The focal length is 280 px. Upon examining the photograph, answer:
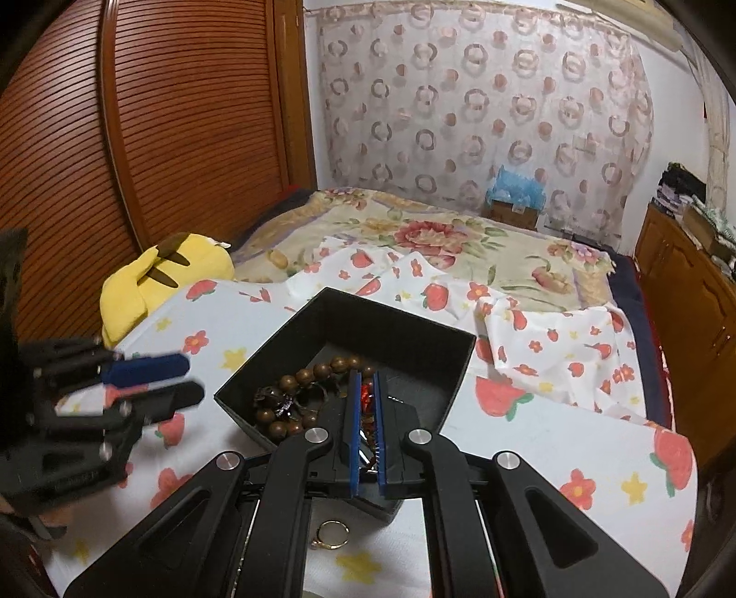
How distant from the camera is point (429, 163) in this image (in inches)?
67.91

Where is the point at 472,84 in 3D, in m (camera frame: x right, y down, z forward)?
(0.653, -1.401, 1.247)

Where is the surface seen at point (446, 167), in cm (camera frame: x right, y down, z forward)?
(54.0, -96.4, 168.8)

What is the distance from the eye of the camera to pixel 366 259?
864 millimetres

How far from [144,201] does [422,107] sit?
5.529ft

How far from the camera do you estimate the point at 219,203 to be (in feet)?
2.861

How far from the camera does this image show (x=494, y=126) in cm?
137.4

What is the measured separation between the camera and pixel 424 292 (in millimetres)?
722

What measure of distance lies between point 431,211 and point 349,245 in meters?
0.472

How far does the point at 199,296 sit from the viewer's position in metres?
0.339

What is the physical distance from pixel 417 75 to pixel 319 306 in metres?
1.912

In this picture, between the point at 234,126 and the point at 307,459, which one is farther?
the point at 234,126

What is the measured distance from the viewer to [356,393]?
0.104 metres

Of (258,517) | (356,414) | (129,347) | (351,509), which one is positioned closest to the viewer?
(258,517)

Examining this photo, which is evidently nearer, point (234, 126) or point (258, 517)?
point (258, 517)

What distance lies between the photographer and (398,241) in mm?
1007

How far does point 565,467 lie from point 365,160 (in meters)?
2.154

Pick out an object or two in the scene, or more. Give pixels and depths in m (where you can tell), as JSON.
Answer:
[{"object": "gold ring", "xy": [332, 536]}, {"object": "cream floral quilt", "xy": [414, 235], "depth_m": 1.037}, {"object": "open black box", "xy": [414, 336], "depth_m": 0.207}, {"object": "bed", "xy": [575, 451], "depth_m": 0.156}]
